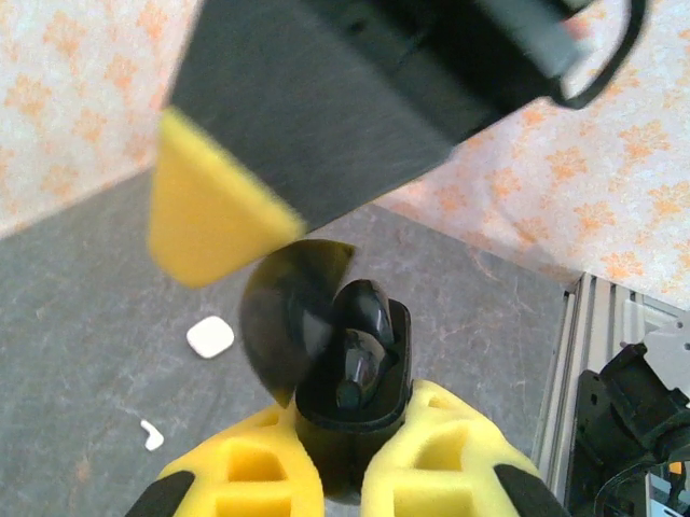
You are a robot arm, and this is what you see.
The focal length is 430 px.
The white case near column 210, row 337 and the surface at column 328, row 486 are 42.4 cm apart.
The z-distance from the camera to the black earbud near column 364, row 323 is 8.6 cm.
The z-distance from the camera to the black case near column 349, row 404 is 7.0 cm.
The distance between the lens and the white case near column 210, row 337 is 47.5 cm.
